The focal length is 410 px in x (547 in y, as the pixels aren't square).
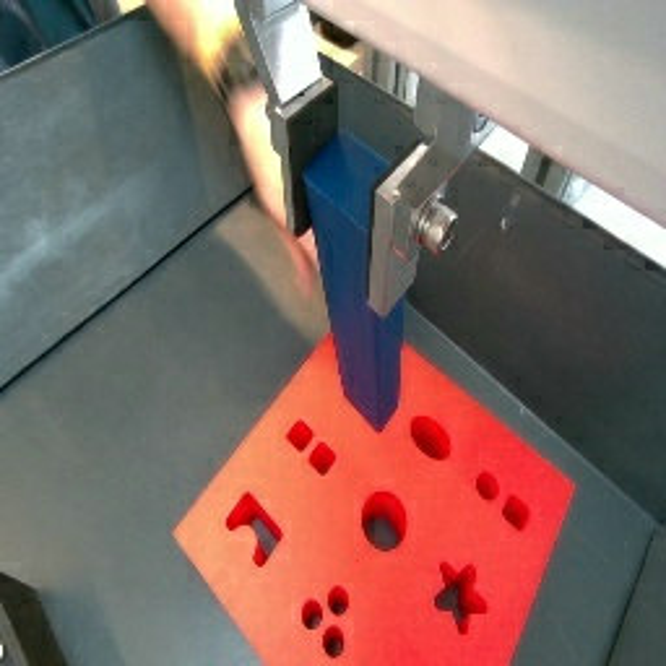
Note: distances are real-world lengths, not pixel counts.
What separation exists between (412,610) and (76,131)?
0.505 m

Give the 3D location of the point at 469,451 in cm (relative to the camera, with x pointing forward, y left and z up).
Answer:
(34.0, -12.1, -7.5)

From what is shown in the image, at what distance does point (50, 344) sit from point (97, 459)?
12.8 cm

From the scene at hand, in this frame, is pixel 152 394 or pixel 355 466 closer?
pixel 355 466

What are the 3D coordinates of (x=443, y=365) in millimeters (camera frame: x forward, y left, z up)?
(438, -127, -27)

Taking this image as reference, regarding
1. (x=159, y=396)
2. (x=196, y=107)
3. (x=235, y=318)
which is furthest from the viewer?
(x=196, y=107)

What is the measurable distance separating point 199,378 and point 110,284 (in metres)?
0.149

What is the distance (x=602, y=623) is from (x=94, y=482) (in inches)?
17.72

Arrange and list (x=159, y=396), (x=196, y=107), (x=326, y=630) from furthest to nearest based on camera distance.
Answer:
(x=196, y=107) > (x=159, y=396) > (x=326, y=630)

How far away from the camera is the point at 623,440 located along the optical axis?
1.163ft

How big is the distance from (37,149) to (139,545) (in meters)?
0.341

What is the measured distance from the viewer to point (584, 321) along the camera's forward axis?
34.3 centimetres

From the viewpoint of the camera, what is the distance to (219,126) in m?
0.543

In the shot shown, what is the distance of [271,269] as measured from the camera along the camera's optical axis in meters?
0.499

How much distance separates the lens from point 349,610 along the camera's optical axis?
28.8 centimetres

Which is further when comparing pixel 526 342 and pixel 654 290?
pixel 526 342

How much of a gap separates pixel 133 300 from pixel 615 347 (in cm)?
49.0

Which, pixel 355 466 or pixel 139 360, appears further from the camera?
pixel 139 360

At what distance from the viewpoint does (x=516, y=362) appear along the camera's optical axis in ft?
1.333

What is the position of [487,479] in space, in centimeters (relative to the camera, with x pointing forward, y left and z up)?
(33.6, -13.5, -9.2)

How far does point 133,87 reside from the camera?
1.611ft

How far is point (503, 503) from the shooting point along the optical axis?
32.2 cm

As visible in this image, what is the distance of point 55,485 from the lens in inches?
14.91
